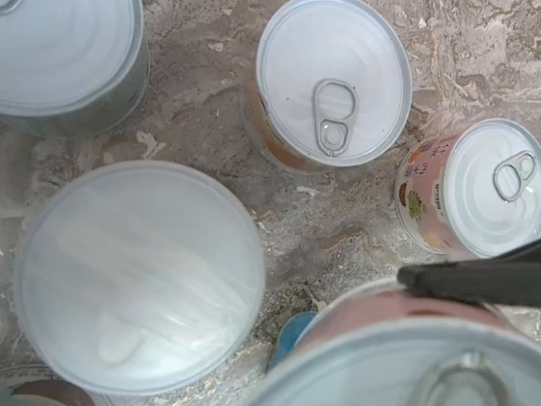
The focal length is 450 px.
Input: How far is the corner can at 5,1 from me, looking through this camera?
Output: 192 millimeters
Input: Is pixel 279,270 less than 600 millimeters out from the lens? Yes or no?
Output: yes
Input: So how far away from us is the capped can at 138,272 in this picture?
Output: 171 millimeters
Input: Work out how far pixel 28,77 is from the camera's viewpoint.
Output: 193 millimeters
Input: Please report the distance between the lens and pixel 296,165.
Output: 239 millimeters
